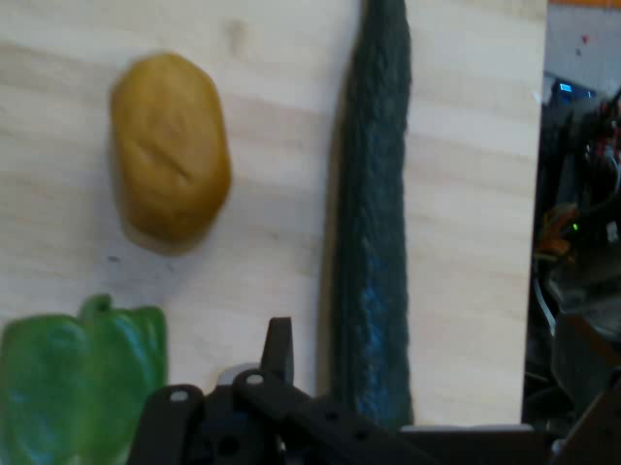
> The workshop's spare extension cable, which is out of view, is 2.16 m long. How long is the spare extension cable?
The spare extension cable is 2.16 m long.
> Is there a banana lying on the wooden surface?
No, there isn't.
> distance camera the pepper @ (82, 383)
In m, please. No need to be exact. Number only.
0.22
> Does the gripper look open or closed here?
It looks open.
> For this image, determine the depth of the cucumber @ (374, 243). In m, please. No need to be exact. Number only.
0.28
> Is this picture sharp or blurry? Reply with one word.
Blurry
